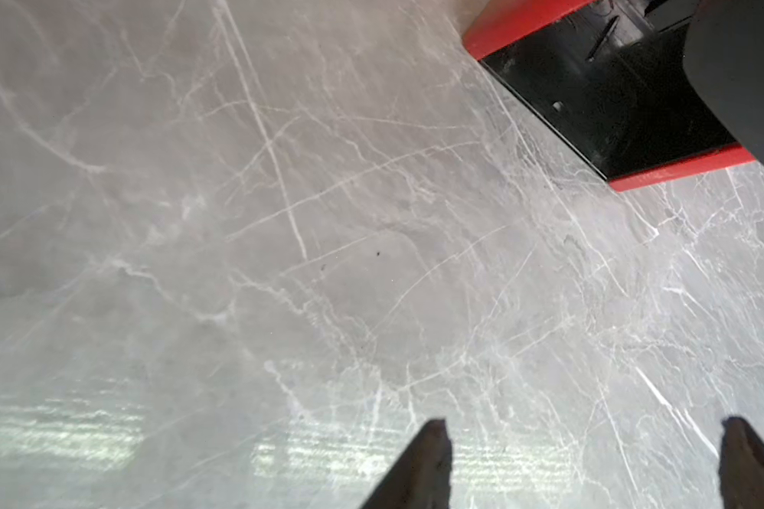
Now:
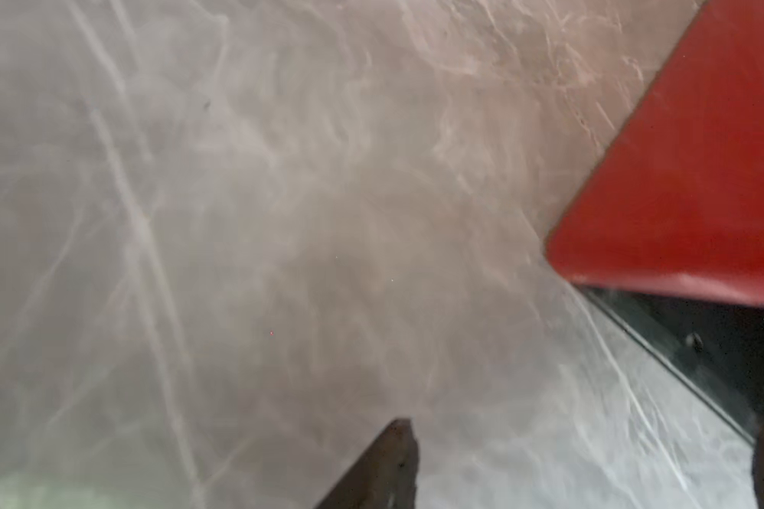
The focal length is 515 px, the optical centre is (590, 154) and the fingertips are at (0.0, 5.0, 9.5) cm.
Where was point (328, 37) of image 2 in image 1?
out of view
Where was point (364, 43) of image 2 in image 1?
out of view
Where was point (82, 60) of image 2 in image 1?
out of view
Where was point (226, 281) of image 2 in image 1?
[271, 34]
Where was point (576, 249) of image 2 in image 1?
[483, 31]
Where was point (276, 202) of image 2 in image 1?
out of view
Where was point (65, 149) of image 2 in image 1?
out of view
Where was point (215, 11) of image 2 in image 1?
out of view
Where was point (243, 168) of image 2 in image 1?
out of view
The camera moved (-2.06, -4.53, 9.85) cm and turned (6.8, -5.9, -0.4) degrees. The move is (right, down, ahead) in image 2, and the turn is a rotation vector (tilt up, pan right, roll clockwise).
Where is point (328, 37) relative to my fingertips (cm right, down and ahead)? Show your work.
Match in image 1: out of view, so can't triangulate
Estimated depth ≈ 13.1 cm
Right of the camera ≈ -6.7 cm
Down from the camera ≈ -2.8 cm
From the fingertips = (right, down, depth) - fingertips = (-6.7, -2.8, 13.1) - (0.0, 5.0, 9.5) = (-6.7, -7.8, 3.6) cm
Between the fingers? no
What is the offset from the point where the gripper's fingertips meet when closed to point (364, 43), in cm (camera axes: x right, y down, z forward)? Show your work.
Match in image 1: out of view, so can't triangulate
Estimated depth ≈ 13.5 cm
Right of the camera ≈ -5.9 cm
Down from the camera ≈ -2.7 cm
From the fingertips = (right, down, depth) - fingertips = (-5.9, -2.7, 13.5) - (0.0, 5.0, 9.5) = (-5.9, -7.7, 4.0) cm
Between the fingers? no
